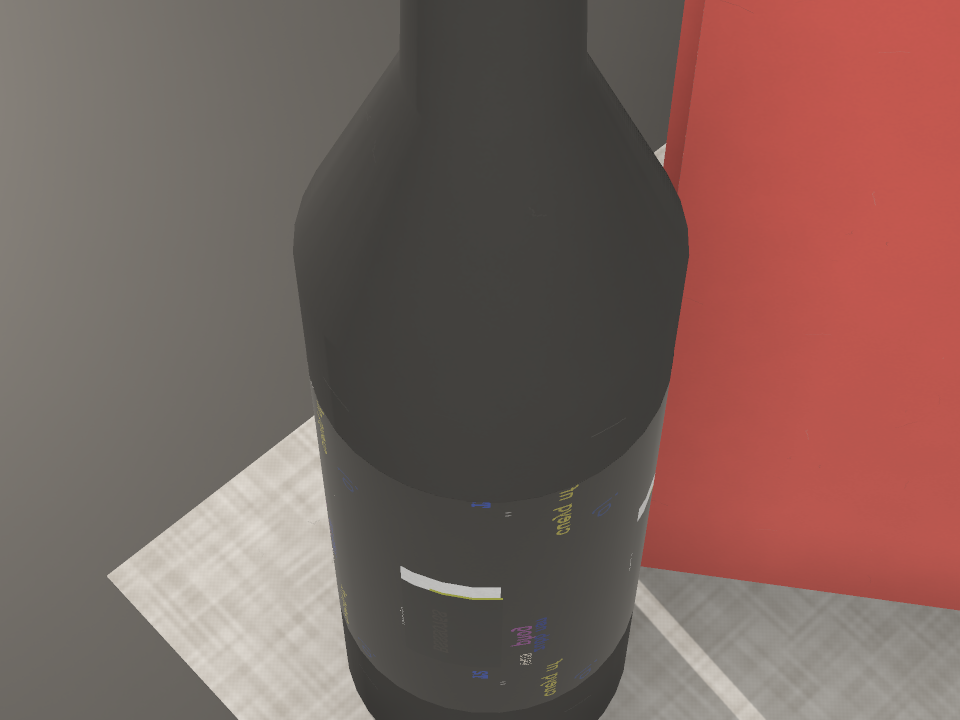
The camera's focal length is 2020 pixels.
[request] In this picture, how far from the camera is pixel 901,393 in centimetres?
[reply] 46.3 centimeters
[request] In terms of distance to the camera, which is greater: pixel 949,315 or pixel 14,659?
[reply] pixel 14,659
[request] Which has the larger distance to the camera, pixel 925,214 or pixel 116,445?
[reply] pixel 116,445
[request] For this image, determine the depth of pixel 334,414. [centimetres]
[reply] 40.1 centimeters
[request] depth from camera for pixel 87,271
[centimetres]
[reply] 60.9 centimeters
